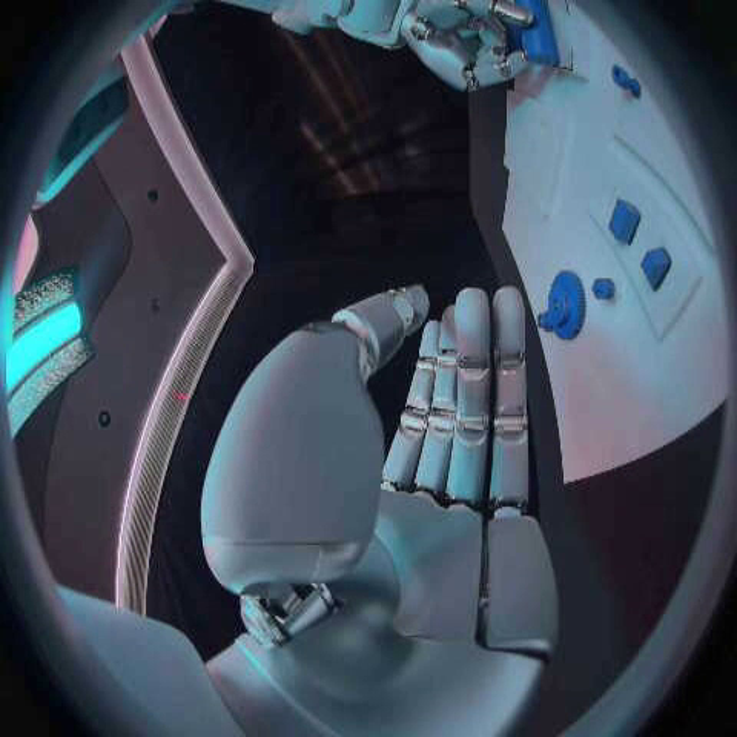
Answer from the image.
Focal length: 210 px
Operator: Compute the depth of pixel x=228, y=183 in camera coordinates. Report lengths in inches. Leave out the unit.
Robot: 47.2
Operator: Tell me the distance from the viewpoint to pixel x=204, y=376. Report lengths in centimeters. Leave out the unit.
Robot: 123.4
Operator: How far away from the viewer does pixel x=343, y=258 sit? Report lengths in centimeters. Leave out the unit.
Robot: 115.0
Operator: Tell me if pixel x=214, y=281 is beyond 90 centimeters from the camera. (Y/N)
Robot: Y.
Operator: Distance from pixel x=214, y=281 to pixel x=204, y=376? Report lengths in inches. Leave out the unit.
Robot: 23.7
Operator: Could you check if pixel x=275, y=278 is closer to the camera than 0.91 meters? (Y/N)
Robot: N.
